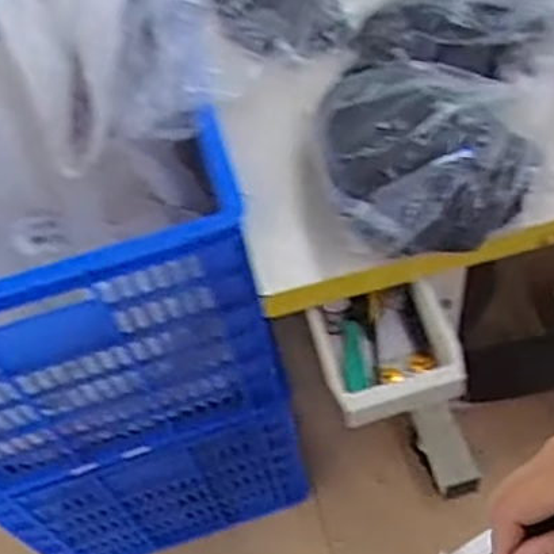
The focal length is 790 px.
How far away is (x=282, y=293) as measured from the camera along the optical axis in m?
0.745

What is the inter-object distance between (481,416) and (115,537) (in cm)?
63.7

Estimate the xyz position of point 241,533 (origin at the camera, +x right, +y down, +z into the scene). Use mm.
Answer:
(-61, 439, 1327)

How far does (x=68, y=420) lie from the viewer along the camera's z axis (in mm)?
970

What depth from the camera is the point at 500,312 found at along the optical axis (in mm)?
1393

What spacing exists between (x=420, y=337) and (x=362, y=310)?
2.64 inches

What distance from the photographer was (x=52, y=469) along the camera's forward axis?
1.045m

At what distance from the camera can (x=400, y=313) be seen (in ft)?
2.636

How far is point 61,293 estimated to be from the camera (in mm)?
780

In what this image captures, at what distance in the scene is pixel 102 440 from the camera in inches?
40.49

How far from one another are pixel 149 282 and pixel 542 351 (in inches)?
31.17

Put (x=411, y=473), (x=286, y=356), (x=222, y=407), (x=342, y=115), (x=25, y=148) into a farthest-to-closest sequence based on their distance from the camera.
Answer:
(x=411, y=473)
(x=286, y=356)
(x=222, y=407)
(x=25, y=148)
(x=342, y=115)

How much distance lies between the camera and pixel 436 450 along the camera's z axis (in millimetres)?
1389

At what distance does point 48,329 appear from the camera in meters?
0.827

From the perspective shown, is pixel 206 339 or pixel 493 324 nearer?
pixel 206 339

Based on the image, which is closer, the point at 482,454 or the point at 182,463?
the point at 182,463

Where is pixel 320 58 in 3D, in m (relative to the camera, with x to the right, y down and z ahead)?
(0.048, -0.238, 0.880)

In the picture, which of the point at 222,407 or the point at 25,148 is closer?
the point at 25,148

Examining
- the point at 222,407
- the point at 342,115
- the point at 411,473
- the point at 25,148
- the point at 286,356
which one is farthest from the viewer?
the point at 411,473

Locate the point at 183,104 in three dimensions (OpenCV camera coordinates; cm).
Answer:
(-9.7, -17.8, 83.8)

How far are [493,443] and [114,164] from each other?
2.576 feet

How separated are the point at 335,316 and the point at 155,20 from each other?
35.5cm

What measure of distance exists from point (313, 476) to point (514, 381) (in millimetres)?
383
